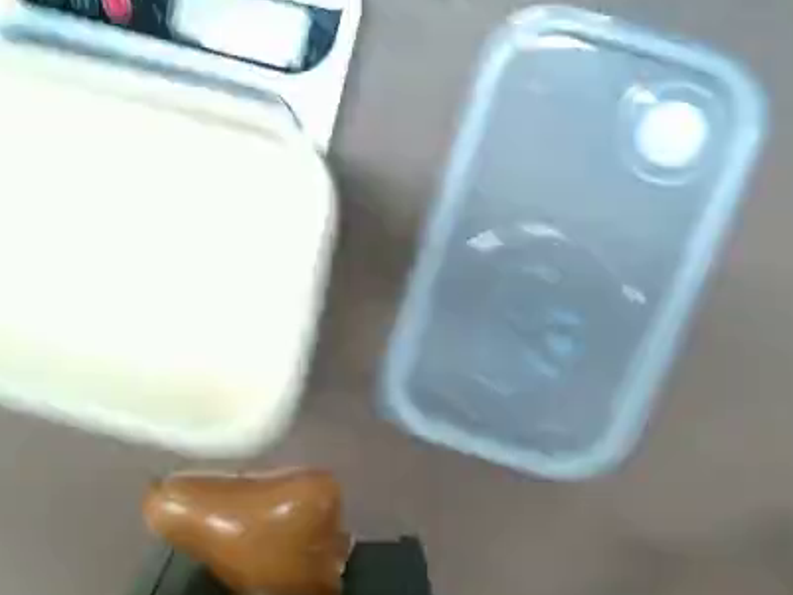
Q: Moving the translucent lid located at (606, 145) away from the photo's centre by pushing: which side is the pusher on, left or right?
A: left
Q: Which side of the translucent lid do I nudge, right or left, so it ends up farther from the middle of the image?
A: left
